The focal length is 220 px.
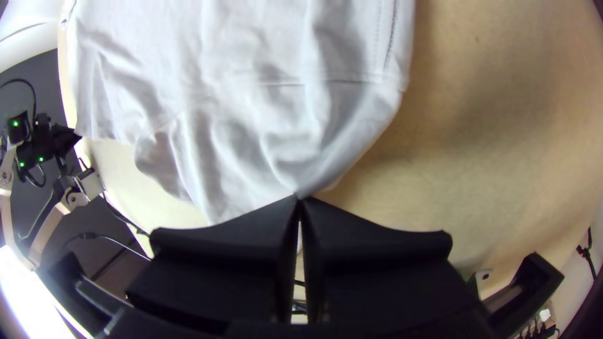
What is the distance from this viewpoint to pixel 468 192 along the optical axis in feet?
0.34

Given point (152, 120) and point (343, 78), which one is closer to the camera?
point (343, 78)

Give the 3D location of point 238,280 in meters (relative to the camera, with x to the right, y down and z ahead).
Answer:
(-0.012, 0.027, 0.034)

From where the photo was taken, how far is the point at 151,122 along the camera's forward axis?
15.4 centimetres

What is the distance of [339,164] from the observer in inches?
4.39

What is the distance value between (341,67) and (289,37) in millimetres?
34

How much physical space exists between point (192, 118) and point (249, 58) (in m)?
0.06

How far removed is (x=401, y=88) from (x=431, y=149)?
0.04 meters

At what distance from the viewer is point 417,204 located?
0.394 ft

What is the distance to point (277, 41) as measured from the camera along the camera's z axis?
0.11 meters

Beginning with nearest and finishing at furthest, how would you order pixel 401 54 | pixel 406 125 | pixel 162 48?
pixel 401 54 → pixel 406 125 → pixel 162 48

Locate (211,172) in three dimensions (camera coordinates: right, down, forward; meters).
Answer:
(-0.066, 0.022, 0.151)

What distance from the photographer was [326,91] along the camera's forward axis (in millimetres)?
102

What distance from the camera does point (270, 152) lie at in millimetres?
127

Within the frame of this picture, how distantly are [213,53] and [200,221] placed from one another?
17.3 cm

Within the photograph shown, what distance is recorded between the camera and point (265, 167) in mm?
134

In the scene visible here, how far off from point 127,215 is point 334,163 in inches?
19.21

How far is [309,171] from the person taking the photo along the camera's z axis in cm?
11.9

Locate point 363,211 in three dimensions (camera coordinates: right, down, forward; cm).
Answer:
(4.2, 4.6, 13.5)

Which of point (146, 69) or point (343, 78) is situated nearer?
point (343, 78)

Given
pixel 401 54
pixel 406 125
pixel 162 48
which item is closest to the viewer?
pixel 401 54

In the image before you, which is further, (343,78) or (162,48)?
(162,48)

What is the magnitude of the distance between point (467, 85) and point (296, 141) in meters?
0.10
